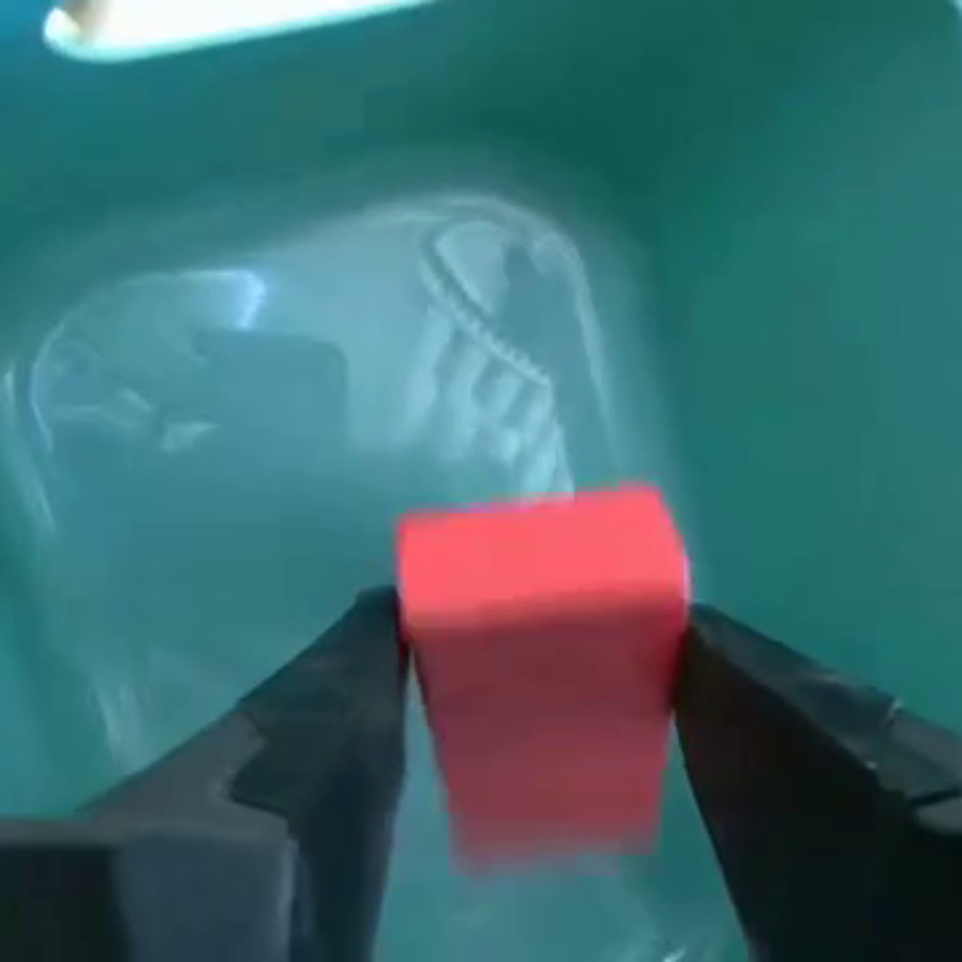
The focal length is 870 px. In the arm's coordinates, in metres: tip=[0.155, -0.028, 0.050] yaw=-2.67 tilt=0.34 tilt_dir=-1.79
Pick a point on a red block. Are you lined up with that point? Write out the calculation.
Red block: pixel (533, 629)
Spot straight below the gripper: (544, 632)
Offset right in the picture ≈ -0.007 m
Offset up in the picture ≈ 0.005 m
Picture right, in the arm's axes = (cos(yaw), sin(yaw)) = (cos(-2.67), sin(-2.67)) = (-0.891, -0.454)
Picture up, in the arm's axes = (-sin(yaw), cos(yaw)) = (0.454, -0.891)
Move = offset right · picture right + offset up · picture up = -0.007 · (-0.891, -0.454) + 0.005 · (0.454, -0.891) = (0.009, -0.001) m
Target = tip + move = (0.155, -0.028) + (0.009, -0.001) = (0.164, -0.029) m
Distance to move = √(0.009² + (-0.001)²) = 0.009 m
Lined up (within 0.02 m)? 0.009 < 0.02, so yes
